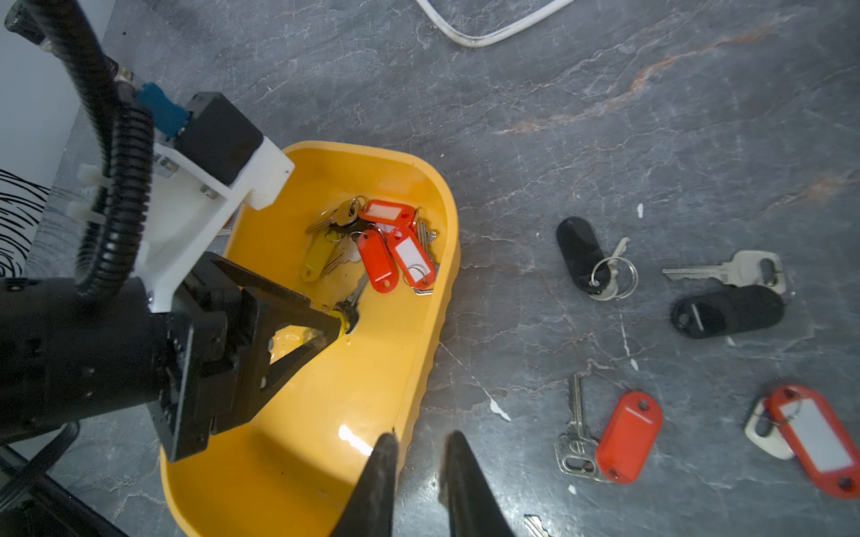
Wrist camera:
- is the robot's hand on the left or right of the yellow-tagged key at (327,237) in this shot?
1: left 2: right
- 2
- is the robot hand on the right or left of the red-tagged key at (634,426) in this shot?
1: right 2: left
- 2
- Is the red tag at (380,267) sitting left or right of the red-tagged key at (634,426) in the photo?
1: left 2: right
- 1
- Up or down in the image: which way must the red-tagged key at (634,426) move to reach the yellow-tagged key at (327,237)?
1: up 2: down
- 1
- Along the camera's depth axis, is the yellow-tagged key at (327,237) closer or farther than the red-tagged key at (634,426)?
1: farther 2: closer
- 1
